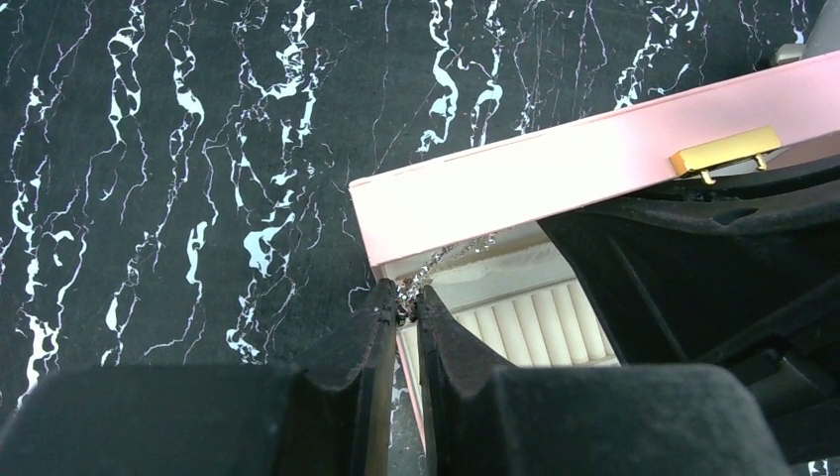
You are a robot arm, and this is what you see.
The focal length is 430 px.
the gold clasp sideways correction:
107 mm right
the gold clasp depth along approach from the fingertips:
25 mm
